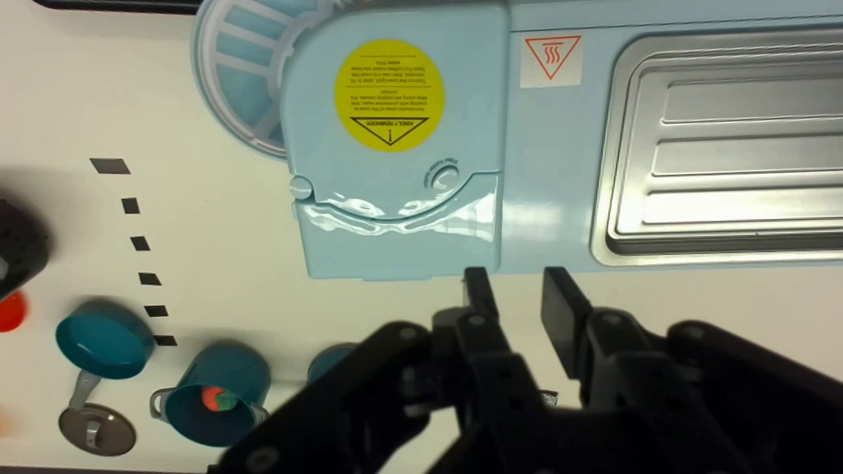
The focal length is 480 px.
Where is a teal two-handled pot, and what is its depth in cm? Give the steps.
Pixel: (240, 361)
Edges: (181, 434), (261, 355)
Size in the image = √((261 − 181)² + (434 − 355)²) = 112 px
Actual size ≈ 15.0 cm
Distance from the camera = focal length × actual size / size in the image = 480 × 15.0 / 112 = 64.3 cm
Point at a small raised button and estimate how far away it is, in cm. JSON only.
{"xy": [446, 178], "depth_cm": 31.5}
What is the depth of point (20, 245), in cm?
55.4
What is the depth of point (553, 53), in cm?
27.9
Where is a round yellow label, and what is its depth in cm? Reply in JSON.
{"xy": [389, 97], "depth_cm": 29.4}
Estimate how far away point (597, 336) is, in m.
0.12
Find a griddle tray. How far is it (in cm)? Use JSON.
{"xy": [734, 150], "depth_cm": 31.1}
